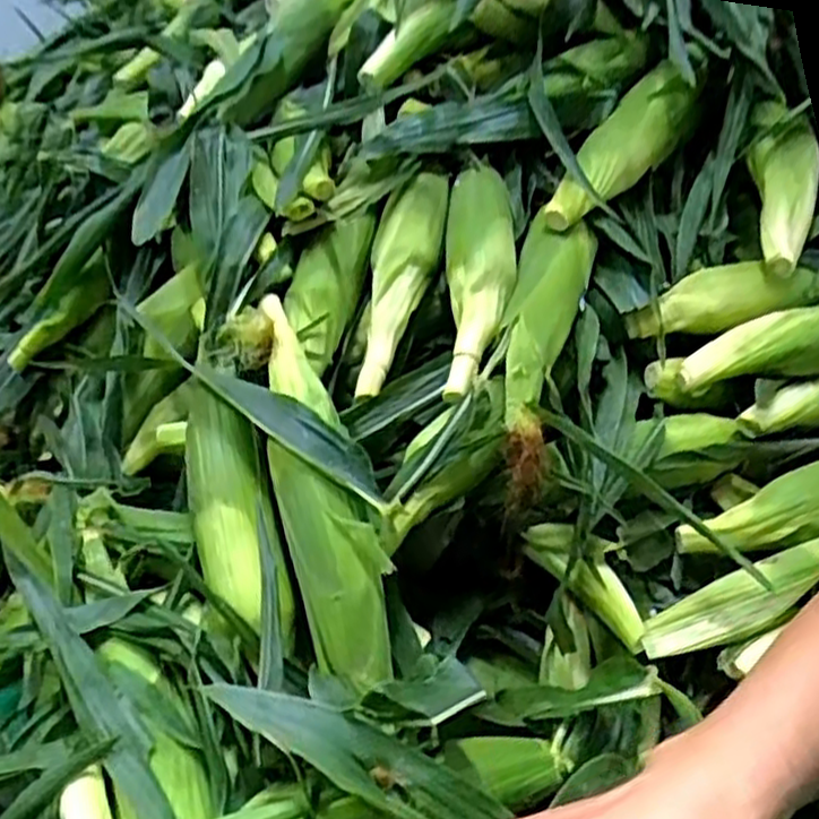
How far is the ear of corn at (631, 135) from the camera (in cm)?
72.9
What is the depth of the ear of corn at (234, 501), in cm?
59.2
